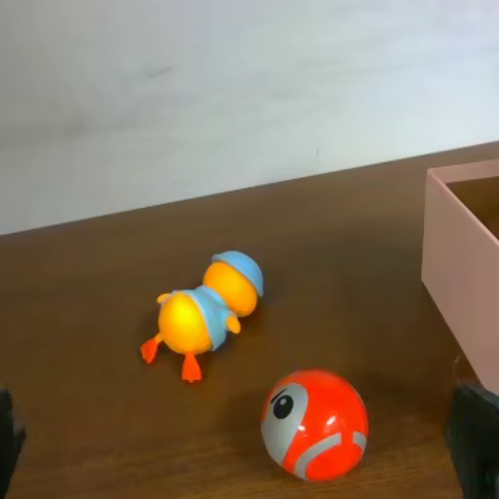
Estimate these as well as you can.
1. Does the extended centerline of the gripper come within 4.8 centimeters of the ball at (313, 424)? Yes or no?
no
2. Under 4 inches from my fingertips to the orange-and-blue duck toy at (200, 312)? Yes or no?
no
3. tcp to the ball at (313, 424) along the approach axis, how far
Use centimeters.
9.3 centimeters
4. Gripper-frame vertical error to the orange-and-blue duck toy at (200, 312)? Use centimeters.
11.7 centimeters down
